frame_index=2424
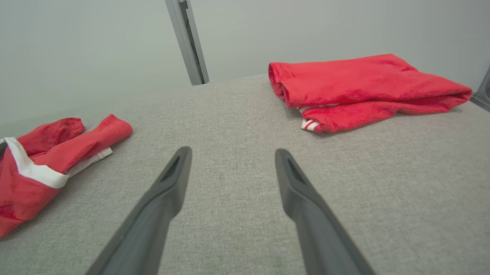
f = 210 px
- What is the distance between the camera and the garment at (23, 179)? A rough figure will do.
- 7 inches
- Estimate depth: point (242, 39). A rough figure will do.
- 25 inches
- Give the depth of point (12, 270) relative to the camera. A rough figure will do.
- 6 inches
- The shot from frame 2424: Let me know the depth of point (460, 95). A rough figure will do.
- 10 inches
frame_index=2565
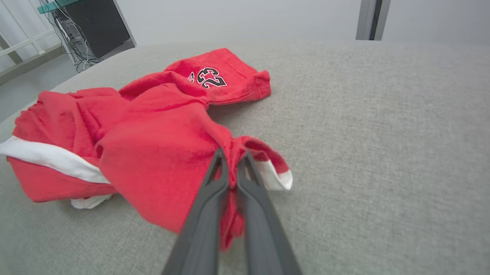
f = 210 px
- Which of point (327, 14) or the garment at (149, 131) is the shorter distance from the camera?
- the garment at (149, 131)
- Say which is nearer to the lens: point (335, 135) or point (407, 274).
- point (407, 274)
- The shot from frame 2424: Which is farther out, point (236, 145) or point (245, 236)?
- point (236, 145)
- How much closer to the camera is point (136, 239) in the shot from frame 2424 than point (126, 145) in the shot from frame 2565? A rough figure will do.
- 3 inches
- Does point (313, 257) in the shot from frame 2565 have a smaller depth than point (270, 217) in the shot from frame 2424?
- yes
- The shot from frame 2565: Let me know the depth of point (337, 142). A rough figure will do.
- 7 inches
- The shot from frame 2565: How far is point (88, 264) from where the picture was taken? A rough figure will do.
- 6 inches
